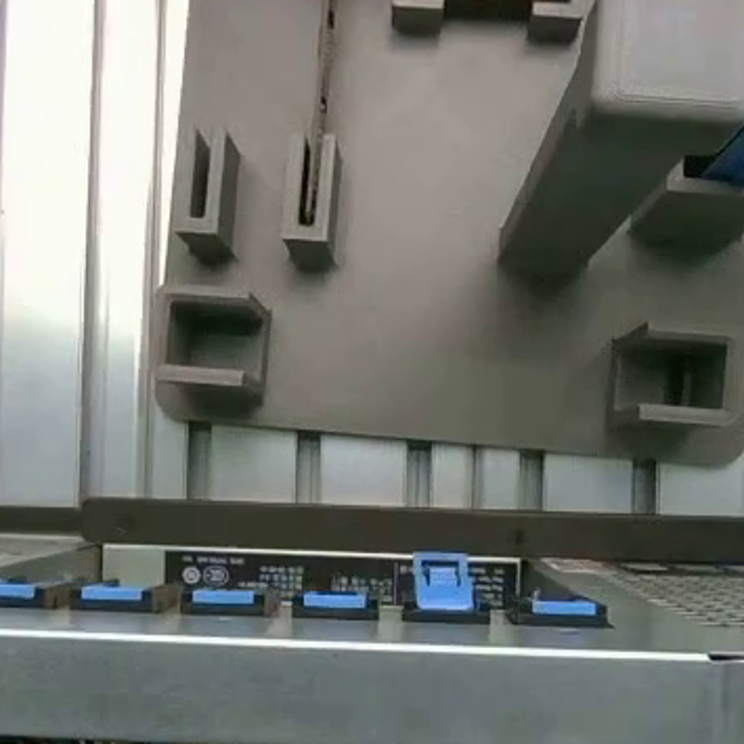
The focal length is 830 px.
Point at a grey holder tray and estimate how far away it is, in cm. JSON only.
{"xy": [407, 336], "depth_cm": 29.3}
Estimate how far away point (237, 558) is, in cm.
28.0
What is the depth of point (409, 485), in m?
0.296
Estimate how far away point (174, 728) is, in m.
0.129
